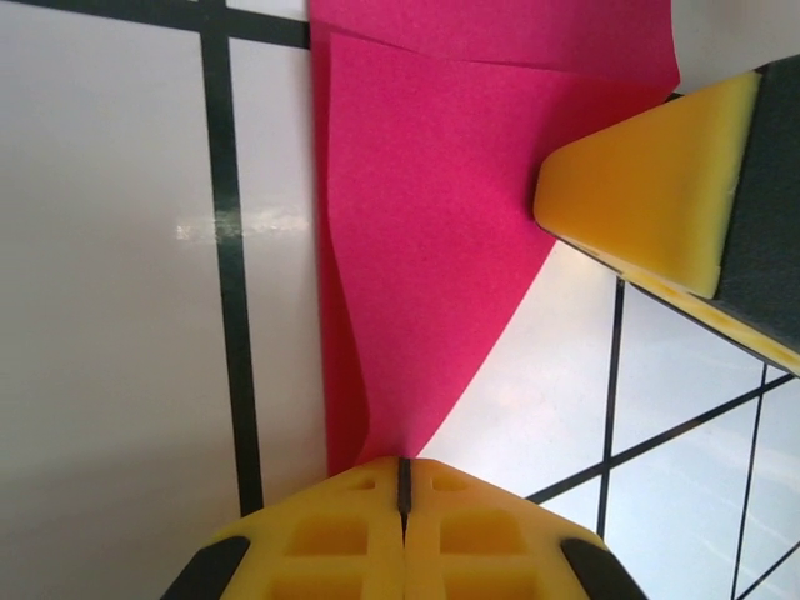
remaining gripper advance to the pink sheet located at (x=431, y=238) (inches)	0.8
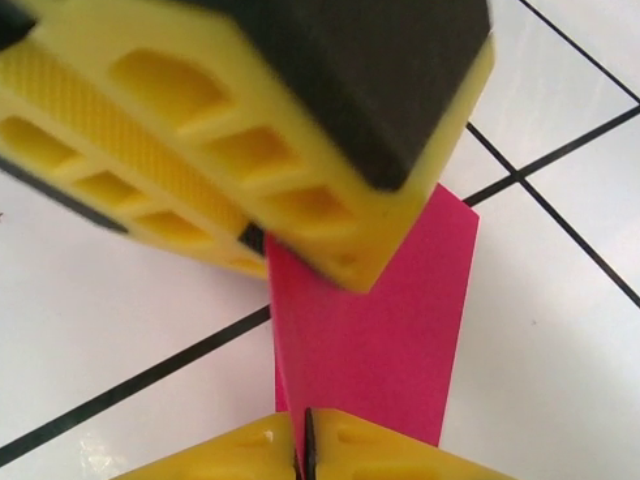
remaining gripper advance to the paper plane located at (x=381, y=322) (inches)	1.8
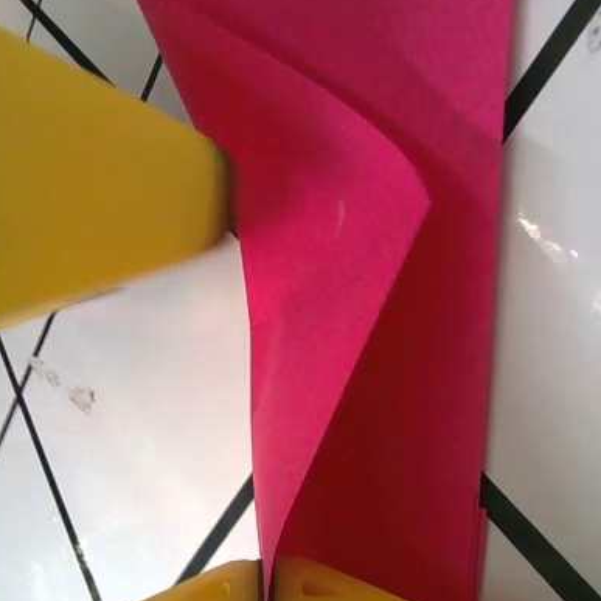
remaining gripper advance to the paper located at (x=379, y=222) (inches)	0.9
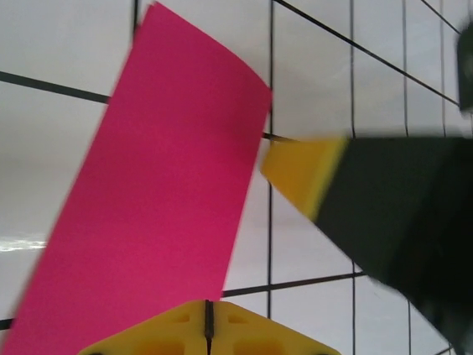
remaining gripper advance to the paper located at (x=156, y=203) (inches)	3.3
